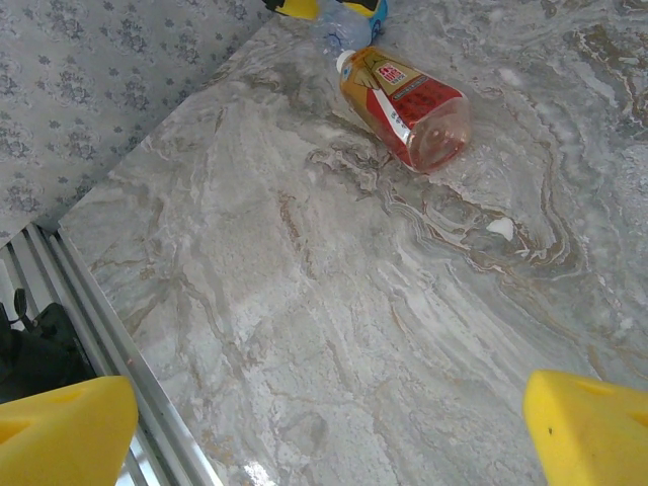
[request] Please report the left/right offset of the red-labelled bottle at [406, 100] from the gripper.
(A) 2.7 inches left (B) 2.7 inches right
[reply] B
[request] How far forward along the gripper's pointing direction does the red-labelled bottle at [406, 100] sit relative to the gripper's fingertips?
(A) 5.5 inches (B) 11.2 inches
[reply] B
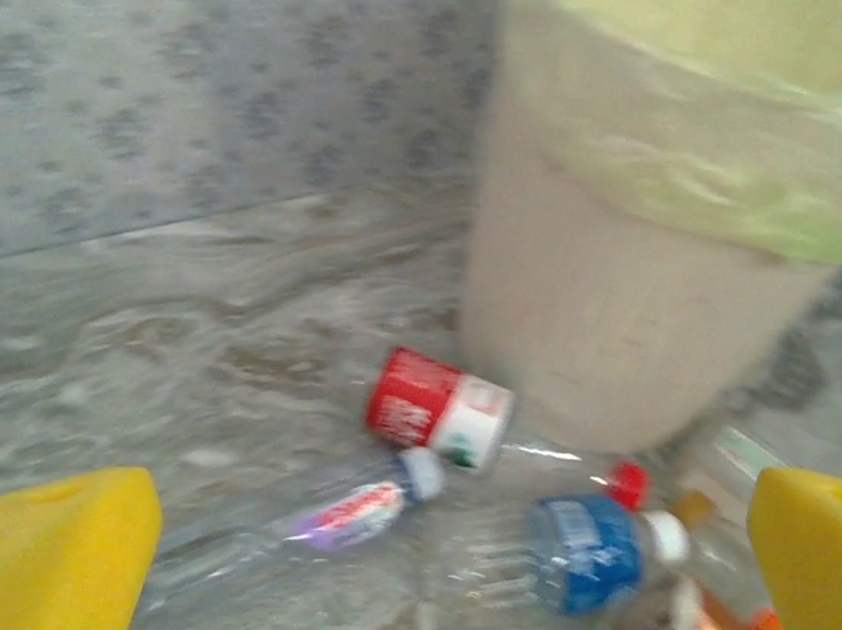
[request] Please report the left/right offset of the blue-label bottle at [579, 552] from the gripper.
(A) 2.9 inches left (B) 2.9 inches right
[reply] B
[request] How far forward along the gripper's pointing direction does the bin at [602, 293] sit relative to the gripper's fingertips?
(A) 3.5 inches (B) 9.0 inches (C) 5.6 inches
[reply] B
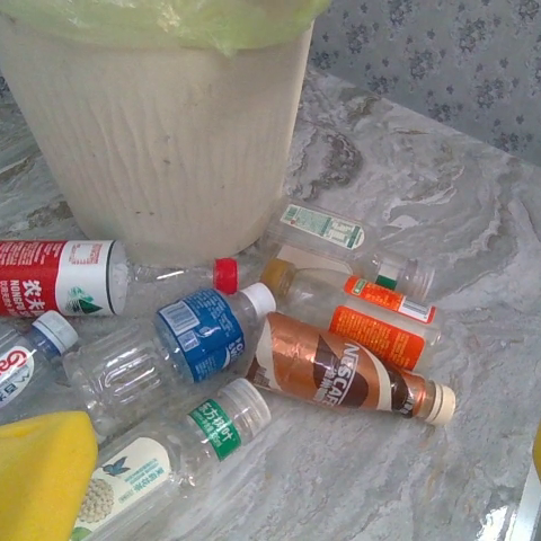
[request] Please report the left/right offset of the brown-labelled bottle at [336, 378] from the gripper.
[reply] 0.7 inches right
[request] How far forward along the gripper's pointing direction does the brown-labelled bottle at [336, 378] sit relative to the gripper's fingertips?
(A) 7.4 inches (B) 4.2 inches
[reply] A
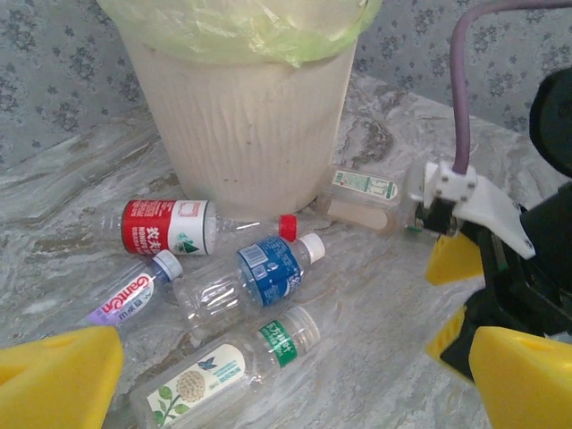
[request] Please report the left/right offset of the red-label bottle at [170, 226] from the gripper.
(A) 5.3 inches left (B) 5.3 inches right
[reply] A
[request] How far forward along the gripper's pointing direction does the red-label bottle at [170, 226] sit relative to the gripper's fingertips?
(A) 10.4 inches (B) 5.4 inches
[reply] A
